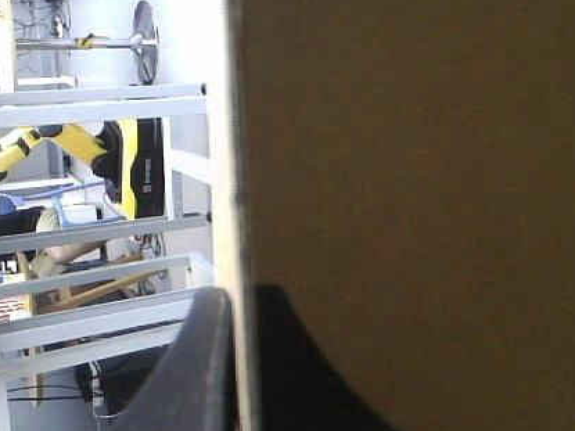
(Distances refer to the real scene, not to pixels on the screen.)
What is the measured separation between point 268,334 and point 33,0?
5.754 meters

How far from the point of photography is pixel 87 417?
8.148ft

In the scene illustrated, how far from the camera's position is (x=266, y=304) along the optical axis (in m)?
0.109

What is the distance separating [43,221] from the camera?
3.543m

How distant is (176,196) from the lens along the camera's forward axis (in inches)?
123.41

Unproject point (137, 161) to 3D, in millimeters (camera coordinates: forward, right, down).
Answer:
(3407, -756, -272)

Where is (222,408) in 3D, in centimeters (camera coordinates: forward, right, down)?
(8.4, -0.8, 2.3)

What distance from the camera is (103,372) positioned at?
2.255m

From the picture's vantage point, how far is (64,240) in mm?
2793

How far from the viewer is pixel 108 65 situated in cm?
416.6

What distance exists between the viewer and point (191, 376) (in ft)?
0.291

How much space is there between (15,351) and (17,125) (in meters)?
0.633

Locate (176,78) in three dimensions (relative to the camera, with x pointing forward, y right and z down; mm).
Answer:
(3185, -525, -652)

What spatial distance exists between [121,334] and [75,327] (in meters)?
0.326

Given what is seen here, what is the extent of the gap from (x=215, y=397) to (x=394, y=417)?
0.113m

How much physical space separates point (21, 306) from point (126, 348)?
1.772 ft

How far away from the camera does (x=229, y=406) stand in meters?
0.091

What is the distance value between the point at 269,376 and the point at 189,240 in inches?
129.50
